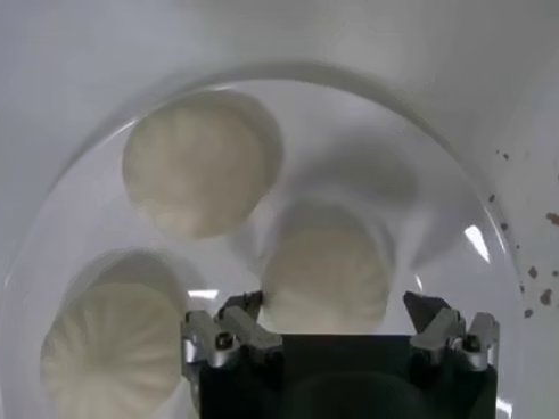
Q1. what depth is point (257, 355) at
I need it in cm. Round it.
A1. Approximately 15 centimeters

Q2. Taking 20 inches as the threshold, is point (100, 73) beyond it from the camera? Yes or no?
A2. No

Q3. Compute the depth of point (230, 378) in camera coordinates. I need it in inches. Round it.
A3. Approximately 6 inches

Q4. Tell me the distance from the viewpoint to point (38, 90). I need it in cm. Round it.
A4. Approximately 25 centimeters

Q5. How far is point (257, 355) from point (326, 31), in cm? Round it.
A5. Approximately 21 centimeters

